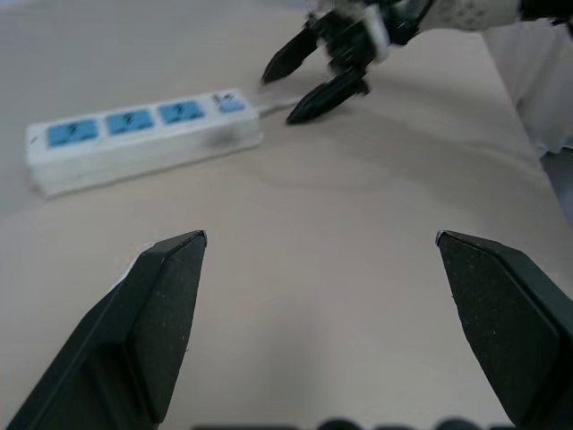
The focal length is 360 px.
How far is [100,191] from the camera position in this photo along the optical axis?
265 mm

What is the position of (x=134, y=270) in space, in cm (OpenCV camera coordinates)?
(-3.1, 1.1, 7.2)

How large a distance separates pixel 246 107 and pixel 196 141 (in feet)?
0.18

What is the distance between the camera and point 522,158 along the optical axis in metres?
0.33

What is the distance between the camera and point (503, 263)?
0.07 metres

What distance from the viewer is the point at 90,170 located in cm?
26.4

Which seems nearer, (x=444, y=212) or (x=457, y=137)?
(x=444, y=212)

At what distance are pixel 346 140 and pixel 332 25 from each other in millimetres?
110

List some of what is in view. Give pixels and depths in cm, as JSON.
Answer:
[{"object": "strip", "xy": [142, 140], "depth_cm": 27.0}]

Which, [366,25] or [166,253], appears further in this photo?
[366,25]

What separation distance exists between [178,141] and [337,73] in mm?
172

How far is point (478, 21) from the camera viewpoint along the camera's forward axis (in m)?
0.31

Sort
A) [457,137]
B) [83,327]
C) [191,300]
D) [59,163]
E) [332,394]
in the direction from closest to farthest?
[83,327], [191,300], [332,394], [59,163], [457,137]

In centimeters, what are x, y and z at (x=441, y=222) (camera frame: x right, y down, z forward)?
(11.3, 0.4, 25.6)

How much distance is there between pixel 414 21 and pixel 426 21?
0.01m

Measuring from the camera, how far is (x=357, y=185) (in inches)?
11.11

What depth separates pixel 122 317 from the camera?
0.202 feet

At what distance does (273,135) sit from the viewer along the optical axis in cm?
32.9
